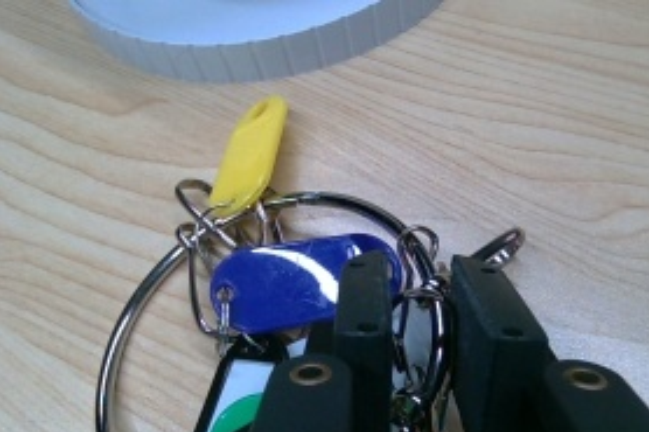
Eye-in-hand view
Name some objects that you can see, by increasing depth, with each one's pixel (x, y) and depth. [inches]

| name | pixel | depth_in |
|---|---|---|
| blue key tag | [274, 288] | 4.7 |
| yellow key tag | [246, 169] | 5.6 |

